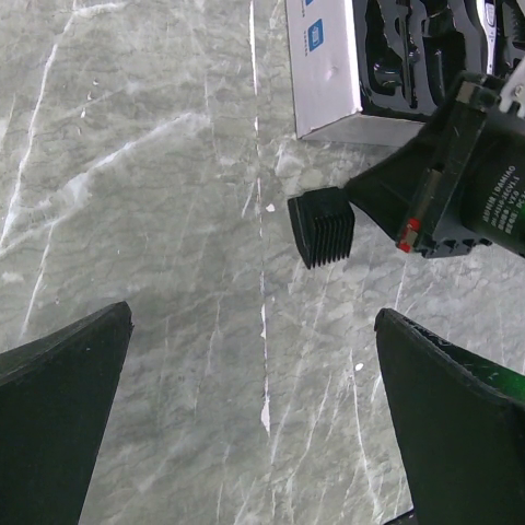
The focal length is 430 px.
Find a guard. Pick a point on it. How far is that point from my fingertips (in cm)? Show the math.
Where the fingertips would meet: pixel (251, 316), depth ~ 14.9 cm
Guard: pixel (321, 226), depth ~ 29.2 cm
Forward = object depth - fingertip depth = 29.2 - 14.9 = 14.3 cm
Right of the fingertips ~ 4.2 cm
Down from the fingertips ~ -4.4 cm
Distance = sqrt(forward**2 + right**2 + down**2) = sqrt(14.3**2 + 4.2**2 + (-4.4)**2) = 15.5 cm
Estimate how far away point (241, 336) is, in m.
0.278
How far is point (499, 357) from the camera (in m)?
0.436
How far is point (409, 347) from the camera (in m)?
0.115
